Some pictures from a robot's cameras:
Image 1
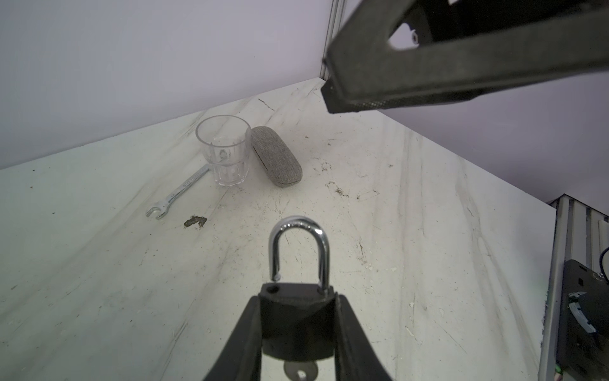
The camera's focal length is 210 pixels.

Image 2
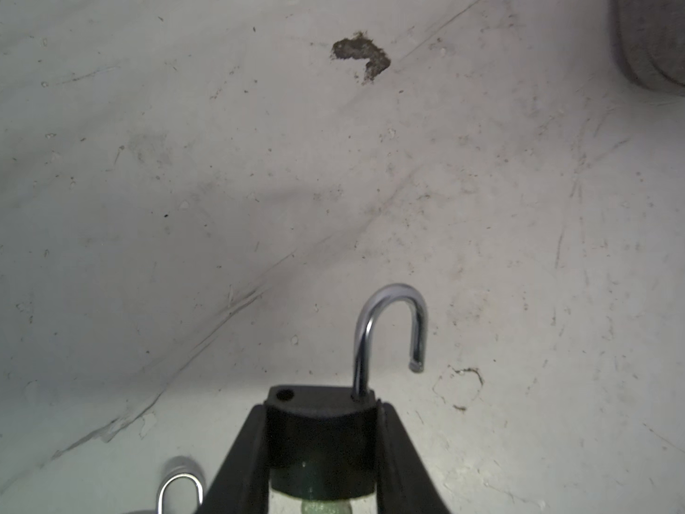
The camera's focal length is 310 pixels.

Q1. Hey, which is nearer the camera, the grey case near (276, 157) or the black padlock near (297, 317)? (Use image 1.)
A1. The black padlock.

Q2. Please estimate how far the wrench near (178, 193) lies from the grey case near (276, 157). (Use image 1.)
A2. Approximately 17.5 centimetres.

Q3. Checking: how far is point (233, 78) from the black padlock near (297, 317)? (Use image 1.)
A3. Approximately 59.5 centimetres.

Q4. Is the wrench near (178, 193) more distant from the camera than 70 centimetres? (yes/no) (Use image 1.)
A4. No.

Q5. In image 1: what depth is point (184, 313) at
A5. Approximately 25.1 centimetres.

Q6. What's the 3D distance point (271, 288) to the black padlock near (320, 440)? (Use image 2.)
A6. Approximately 8.0 centimetres.

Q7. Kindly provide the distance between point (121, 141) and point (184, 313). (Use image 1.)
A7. Approximately 35.1 centimetres.

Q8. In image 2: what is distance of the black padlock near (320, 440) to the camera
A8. Approximately 8.8 centimetres.

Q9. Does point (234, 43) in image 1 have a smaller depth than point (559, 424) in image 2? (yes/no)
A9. No.

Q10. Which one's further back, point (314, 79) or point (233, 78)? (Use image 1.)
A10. Point (314, 79).

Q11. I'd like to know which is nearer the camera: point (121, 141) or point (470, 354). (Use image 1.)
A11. Point (470, 354).

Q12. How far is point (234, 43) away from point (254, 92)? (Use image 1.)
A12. Approximately 13.4 centimetres.

